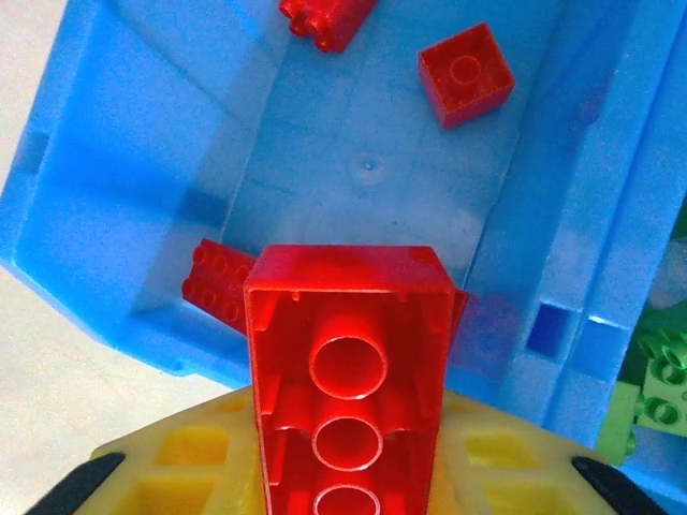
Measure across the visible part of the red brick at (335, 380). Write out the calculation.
True span ~ 3.0 cm
Edge pixels: (253, 380), (443, 380)
Span in the image = 443 - 253 = 190 px
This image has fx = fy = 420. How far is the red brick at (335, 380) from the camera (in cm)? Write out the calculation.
Depth = focal length * true span / span in the image = 420 * 3.0 / 190 = 6.6 cm
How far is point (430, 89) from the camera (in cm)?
19.1
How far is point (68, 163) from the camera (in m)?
0.122
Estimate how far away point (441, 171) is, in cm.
20.3
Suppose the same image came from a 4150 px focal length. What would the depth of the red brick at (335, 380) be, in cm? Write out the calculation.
Depth = focal length * true span / span in the image = 4150 * 3.0 / 190 = 65.5 cm
